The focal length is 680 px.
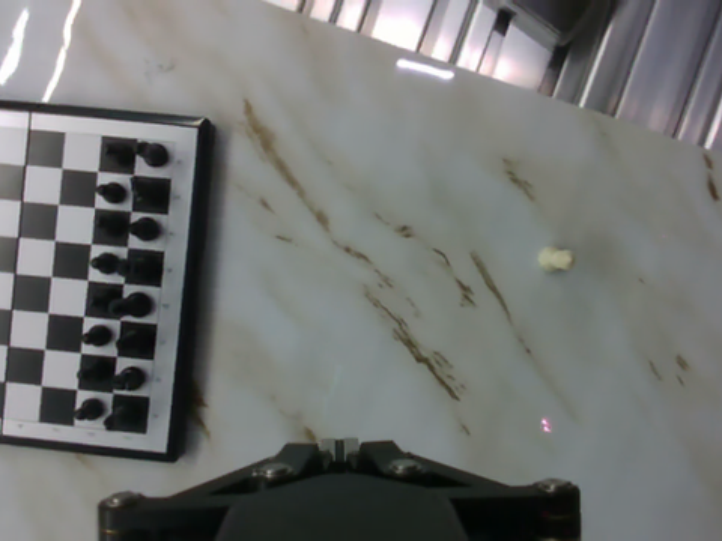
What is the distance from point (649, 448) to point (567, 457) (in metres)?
0.05

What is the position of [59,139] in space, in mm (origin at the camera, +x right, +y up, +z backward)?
(-186, 81, -418)

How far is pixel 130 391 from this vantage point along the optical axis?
41.6cm

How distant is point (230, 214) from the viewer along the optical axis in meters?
0.43

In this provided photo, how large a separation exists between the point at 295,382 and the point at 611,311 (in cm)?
20.1

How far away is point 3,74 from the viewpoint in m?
0.43

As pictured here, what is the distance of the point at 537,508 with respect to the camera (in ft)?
0.39

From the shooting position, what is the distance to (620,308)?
1.386 ft

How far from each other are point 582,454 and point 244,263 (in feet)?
0.79

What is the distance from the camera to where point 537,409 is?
424 mm

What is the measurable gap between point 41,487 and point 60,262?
0.477ft

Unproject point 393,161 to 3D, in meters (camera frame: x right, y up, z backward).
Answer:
(0.020, 0.069, -0.427)

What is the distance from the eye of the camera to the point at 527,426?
424mm

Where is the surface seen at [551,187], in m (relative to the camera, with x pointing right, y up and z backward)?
(0.118, 0.052, -0.424)

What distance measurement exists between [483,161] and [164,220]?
0.660 feet

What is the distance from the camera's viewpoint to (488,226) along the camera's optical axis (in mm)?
426

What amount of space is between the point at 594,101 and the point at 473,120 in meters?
0.08

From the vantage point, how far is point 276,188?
0.43 metres
